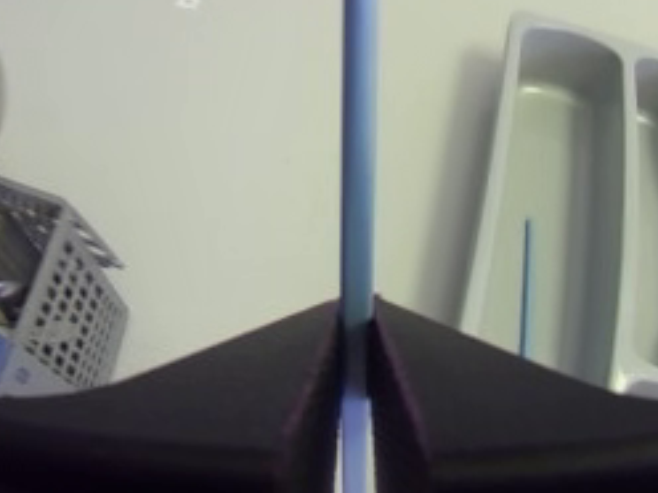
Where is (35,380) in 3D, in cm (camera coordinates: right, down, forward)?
(-12.9, 6.3, 24.2)

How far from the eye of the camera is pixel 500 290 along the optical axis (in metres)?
0.350

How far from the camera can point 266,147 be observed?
15.68 inches

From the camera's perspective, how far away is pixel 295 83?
0.425m

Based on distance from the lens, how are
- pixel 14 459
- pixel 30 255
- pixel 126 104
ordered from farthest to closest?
pixel 126 104 → pixel 30 255 → pixel 14 459

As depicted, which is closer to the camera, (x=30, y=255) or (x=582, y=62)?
(x=30, y=255)

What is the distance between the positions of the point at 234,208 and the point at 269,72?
116 millimetres

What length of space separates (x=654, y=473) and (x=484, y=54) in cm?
44.6

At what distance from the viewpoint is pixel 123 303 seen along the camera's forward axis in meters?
0.330

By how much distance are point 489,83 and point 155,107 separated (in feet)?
0.812

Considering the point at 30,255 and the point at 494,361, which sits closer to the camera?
the point at 494,361

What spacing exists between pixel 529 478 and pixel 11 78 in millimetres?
493

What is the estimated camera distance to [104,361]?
311 mm

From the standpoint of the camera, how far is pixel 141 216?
1.222 feet

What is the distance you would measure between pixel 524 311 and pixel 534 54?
0.610 feet

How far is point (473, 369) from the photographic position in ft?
0.216

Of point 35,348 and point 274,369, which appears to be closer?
point 274,369

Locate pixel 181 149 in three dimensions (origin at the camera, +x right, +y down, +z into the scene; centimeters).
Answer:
(-10.0, -6.4, 39.6)

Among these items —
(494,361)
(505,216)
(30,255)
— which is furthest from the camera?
(505,216)

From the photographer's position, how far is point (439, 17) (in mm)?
461

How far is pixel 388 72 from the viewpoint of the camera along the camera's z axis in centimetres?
43.0

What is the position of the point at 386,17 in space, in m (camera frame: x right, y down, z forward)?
(0.045, -0.184, 0.458)
